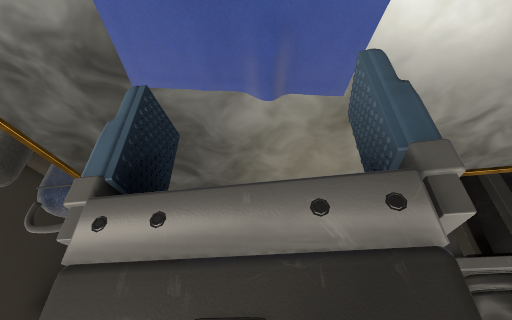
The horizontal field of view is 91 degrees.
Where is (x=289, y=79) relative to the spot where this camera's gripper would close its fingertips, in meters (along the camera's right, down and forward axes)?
(0.036, -0.054, 0.137)

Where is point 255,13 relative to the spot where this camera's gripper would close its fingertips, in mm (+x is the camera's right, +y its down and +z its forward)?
(1, -91, 81)

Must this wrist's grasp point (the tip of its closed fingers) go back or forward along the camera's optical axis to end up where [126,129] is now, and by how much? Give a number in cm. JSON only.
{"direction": "back", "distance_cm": 2.4}

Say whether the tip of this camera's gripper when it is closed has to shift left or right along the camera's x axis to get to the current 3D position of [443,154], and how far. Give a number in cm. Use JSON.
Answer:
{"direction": "right", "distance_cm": 5.3}

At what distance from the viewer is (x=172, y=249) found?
0.064 m

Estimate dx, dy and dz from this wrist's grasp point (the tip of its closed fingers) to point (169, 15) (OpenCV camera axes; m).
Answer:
(-0.071, -0.091, 0.084)

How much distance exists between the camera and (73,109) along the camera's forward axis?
30.1 centimetres

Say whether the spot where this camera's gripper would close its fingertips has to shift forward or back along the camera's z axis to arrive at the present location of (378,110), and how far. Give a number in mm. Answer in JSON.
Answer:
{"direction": "back", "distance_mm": 39}

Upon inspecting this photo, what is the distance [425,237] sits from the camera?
0.055m

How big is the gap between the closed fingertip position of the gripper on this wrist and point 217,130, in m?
0.210

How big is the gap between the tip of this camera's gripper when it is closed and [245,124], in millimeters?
196

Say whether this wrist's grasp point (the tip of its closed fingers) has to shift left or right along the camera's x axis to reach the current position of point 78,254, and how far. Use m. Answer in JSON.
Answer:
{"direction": "left", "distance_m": 0.046}

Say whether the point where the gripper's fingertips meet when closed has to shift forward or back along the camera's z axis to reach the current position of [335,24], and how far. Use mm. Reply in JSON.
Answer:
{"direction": "forward", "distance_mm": 91}

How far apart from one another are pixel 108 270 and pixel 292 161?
342mm

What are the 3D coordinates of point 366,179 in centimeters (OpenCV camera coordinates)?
(2.8, 0.5, 6.5)

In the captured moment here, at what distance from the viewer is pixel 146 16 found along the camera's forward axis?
0.213m

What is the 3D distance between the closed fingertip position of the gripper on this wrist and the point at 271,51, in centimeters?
12.4

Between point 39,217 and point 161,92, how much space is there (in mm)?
2206

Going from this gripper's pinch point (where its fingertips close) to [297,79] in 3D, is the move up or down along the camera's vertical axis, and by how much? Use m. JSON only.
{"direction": "up", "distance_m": 0.054}

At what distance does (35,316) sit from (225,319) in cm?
250.5
